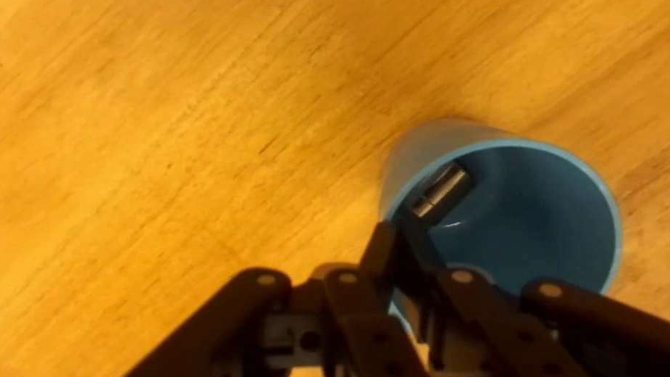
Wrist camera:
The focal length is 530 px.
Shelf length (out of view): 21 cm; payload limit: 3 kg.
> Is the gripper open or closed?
Mostly closed
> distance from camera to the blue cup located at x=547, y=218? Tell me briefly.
The camera is 0.221m from the blue cup located at x=547, y=218.
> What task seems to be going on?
Moving an item into or out of a cup
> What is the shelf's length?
The shelf is 21 cm long.
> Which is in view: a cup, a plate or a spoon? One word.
Cup
